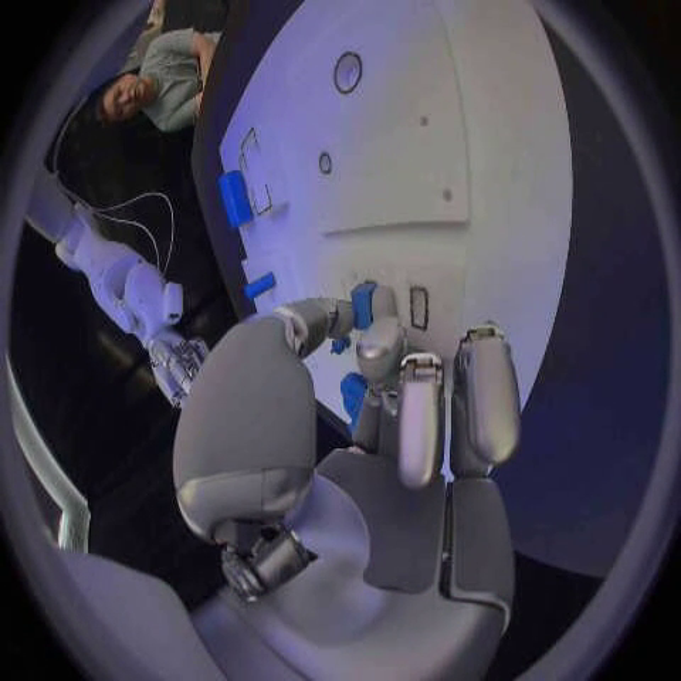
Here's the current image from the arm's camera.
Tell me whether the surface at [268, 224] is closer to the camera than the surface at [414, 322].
Nope

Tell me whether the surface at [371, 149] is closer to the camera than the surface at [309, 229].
Yep

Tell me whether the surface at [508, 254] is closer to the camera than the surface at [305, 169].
Yep

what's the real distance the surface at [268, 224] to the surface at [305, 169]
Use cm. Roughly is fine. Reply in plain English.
Approximately 10 centimetres.

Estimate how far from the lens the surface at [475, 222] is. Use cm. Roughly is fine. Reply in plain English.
Somewhere near 8 centimetres.

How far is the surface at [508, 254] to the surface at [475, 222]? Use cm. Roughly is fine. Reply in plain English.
About 2 centimetres apart.

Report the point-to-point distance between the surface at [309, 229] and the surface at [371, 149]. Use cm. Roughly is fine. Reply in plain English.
Somewhere around 8 centimetres.

